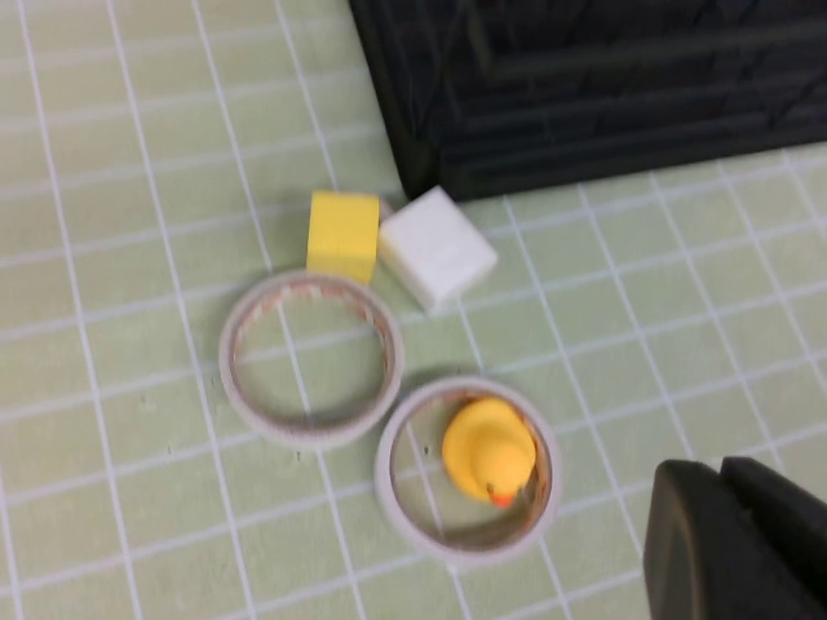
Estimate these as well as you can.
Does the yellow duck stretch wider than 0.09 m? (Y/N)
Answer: N
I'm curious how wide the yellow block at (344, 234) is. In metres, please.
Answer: About 0.037 m
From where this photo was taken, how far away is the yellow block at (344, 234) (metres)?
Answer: About 0.408 m
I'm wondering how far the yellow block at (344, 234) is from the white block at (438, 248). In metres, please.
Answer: About 0.052 m
